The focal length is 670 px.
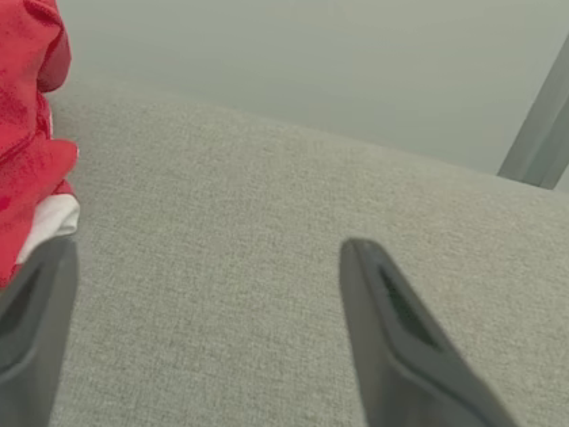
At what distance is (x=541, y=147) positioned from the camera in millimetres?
831

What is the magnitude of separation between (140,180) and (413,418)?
0.307 meters

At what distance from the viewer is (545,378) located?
1.055 feet

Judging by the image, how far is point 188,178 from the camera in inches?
15.25

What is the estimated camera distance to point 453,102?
800 millimetres

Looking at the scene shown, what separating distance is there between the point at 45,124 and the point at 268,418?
185 mm

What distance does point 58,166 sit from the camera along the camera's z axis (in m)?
0.303

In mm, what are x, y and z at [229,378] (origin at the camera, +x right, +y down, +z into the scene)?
(-22, 67, 268)

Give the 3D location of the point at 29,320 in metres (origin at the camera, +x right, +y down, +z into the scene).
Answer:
(-0.034, 0.014, 0.084)

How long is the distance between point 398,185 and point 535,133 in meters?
0.428

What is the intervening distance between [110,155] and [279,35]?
41.9 centimetres

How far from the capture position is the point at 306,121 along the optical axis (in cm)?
81.3

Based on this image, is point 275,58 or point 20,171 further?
point 275,58

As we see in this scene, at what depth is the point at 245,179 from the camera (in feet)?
1.322

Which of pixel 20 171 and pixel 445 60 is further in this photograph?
pixel 445 60

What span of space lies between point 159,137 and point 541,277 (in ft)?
0.789

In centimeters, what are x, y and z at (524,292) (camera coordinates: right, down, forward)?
(12.7, 4.3, 37.8)

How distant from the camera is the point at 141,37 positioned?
0.760m

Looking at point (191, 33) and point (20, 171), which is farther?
point (191, 33)

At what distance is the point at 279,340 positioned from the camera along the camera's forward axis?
29.4cm

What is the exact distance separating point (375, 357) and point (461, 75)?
2.425 ft
